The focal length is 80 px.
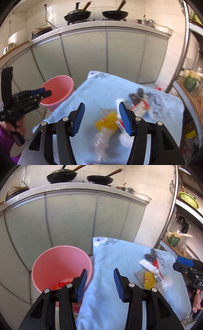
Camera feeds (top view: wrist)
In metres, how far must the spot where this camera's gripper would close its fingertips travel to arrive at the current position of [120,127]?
0.12

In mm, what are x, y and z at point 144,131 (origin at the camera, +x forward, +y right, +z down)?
(54, 39, 44)

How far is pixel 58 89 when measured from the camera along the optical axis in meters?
0.46

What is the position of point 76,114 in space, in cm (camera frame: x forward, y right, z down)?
(8.6, -3.1, 3.8)

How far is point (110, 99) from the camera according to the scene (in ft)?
1.02

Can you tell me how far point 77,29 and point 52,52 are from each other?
322 millimetres

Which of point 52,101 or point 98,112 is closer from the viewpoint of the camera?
point 98,112

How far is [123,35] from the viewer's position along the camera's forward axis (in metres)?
0.57

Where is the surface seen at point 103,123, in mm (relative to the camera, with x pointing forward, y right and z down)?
(210, 7, 117)

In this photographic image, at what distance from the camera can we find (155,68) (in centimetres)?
84.1

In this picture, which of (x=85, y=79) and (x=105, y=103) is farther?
(x=85, y=79)

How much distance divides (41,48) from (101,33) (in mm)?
598

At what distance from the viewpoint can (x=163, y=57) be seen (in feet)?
2.41

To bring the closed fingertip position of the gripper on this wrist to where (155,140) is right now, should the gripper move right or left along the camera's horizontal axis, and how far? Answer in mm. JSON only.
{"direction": "right", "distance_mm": 49}

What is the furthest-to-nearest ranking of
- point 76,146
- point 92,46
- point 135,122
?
point 92,46
point 76,146
point 135,122

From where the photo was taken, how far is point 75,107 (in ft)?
0.93

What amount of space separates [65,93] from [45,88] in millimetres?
155

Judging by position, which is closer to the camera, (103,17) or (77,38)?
(77,38)

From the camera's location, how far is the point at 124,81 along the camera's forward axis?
36.6 cm

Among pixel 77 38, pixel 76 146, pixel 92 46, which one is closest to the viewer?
pixel 76 146

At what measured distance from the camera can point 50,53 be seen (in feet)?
1.96

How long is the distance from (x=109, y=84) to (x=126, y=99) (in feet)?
0.36

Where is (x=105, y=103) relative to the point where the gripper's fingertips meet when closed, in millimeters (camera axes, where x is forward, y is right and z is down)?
(166, 12, 39)

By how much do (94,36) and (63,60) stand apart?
14.46 inches

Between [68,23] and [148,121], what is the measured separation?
1.03 meters

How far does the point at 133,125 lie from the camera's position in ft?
0.23

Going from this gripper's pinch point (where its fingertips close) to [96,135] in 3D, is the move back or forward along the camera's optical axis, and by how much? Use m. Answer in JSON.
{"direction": "forward", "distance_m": 0.074}
